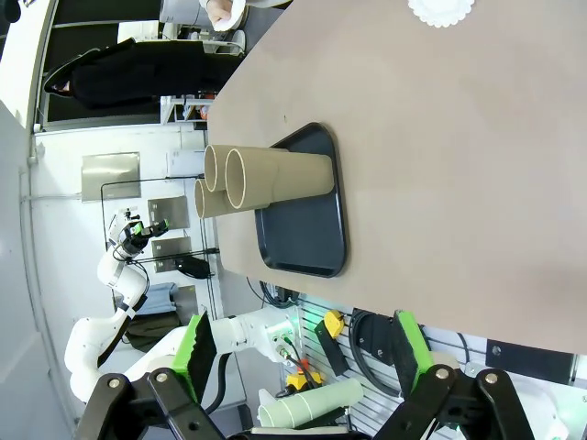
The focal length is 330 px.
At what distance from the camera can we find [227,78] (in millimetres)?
2351

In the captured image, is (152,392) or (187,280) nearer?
(152,392)

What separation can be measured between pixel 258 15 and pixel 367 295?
2967 millimetres

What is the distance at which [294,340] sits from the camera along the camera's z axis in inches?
38.91

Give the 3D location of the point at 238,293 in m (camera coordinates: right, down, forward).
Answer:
(-0.682, 0.766, 3.905)

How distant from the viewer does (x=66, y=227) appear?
355.0cm

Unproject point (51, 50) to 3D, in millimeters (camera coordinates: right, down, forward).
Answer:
(-3273, -2415, 3130)

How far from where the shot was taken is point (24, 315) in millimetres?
2743

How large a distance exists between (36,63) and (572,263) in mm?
5068

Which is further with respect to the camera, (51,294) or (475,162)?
(51,294)

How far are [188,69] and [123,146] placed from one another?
2411mm

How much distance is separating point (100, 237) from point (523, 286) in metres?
4.413

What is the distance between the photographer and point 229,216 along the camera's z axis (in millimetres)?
1022

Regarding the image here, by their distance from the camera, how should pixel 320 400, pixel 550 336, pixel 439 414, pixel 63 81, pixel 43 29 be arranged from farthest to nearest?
pixel 43 29 → pixel 63 81 → pixel 320 400 → pixel 550 336 → pixel 439 414

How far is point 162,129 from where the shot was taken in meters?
4.218

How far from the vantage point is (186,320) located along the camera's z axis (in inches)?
166.55

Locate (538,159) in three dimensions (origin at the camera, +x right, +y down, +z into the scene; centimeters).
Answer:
(22.5, -6.5, 24.3)

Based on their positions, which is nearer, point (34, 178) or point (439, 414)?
point (439, 414)

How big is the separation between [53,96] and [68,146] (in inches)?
32.35

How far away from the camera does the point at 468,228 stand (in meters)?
0.326

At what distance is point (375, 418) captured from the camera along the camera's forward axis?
0.711 m

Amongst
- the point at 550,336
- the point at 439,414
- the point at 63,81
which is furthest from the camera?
the point at 63,81

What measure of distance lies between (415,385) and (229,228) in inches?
38.58
